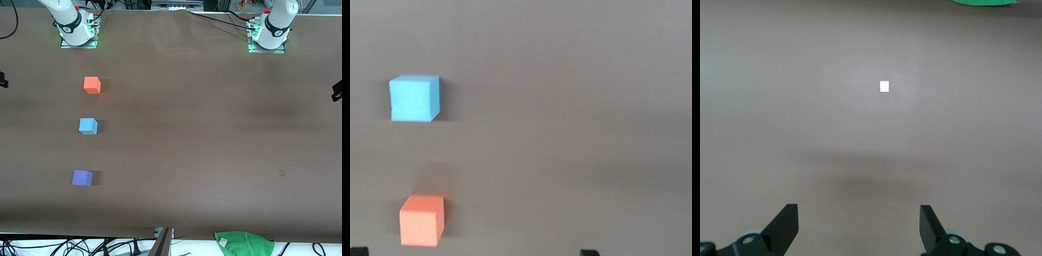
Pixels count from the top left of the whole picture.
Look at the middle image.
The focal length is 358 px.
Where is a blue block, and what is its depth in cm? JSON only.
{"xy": [415, 99], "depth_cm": 52.3}
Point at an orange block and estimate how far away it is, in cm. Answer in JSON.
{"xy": [422, 220], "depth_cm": 58.7}
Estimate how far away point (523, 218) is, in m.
0.641
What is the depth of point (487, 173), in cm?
62.0
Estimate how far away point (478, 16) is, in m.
0.549
